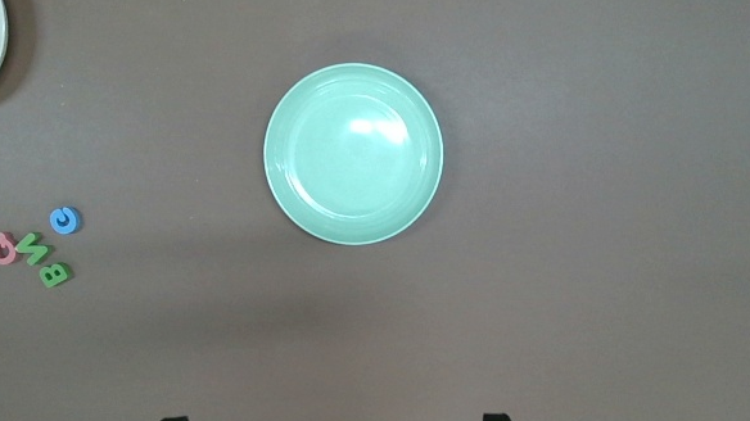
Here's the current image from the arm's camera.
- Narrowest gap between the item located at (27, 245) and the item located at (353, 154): 279 mm
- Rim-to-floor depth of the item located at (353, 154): 20 mm
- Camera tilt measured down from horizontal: 85 degrees
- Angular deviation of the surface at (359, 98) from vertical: 84 degrees
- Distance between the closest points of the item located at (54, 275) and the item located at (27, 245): 9 mm
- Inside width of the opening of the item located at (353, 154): 186 mm
